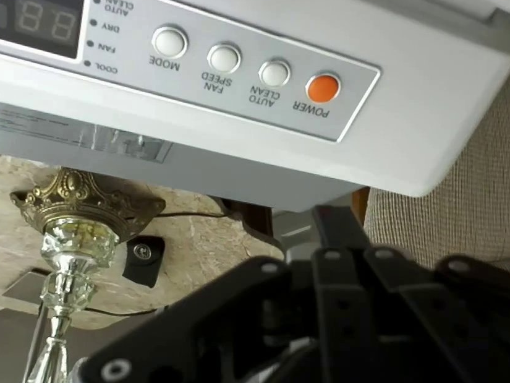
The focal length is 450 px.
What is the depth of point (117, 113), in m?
0.225
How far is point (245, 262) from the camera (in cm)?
12.4
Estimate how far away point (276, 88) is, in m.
0.223
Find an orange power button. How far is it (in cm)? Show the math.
Pixel: (323, 88)
Edges: (306, 89), (339, 89)
Size in the image = 339 − 306 = 33 px
Real size ≈ 1.6 cm
Distance from the camera = focal length × real size ÷ size in the image = 450 × 1.6 ÷ 33 = 21.8 cm
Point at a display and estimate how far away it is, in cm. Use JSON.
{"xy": [32, 12], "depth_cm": 18.7}
